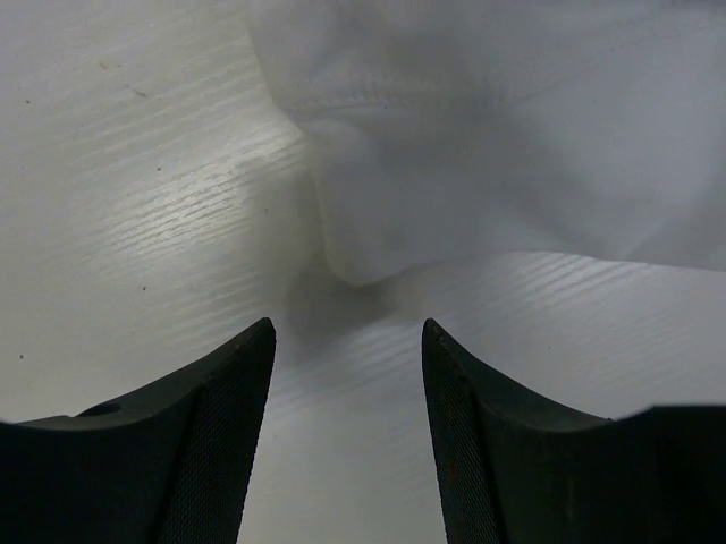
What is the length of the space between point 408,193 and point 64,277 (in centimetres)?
12.5

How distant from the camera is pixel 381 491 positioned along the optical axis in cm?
19.3

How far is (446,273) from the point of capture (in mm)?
164

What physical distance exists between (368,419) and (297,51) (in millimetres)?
137

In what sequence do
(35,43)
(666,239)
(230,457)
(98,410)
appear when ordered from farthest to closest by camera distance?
(666,239) > (35,43) > (230,457) > (98,410)

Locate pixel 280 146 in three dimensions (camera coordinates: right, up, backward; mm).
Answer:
(-27, 43, -147)

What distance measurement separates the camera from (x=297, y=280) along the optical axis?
16.1 cm

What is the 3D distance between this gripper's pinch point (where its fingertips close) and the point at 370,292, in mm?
20

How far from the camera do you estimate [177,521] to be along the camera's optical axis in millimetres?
76

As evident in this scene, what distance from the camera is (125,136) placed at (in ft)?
0.47

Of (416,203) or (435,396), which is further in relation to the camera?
(416,203)

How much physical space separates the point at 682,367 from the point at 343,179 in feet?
0.52

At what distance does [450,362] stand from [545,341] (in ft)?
0.29

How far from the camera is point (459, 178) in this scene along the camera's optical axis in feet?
0.50

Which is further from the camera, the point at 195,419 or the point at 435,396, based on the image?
the point at 435,396

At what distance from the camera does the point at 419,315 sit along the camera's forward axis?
168mm

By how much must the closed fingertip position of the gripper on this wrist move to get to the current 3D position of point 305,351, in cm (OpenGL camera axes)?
(-1.6, -1.2, -2.1)

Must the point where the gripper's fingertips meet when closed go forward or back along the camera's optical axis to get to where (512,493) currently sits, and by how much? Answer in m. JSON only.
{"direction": "back", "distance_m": 0.089}

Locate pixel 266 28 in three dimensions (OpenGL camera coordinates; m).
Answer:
(-0.030, 0.076, -0.135)

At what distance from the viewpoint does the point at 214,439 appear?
3.66 inches

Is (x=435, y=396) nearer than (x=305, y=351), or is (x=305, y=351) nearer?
(x=435, y=396)

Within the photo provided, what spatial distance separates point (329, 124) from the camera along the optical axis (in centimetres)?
14.4

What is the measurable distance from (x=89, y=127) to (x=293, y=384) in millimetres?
113

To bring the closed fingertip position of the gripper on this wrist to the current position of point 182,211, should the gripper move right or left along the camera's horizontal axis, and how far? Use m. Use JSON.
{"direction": "left", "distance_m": 0.056}

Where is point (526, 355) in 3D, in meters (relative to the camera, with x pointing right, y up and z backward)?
(0.065, -0.031, -0.176)

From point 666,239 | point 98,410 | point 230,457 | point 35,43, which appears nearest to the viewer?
point 98,410

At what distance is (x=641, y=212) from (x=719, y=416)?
5.74 inches
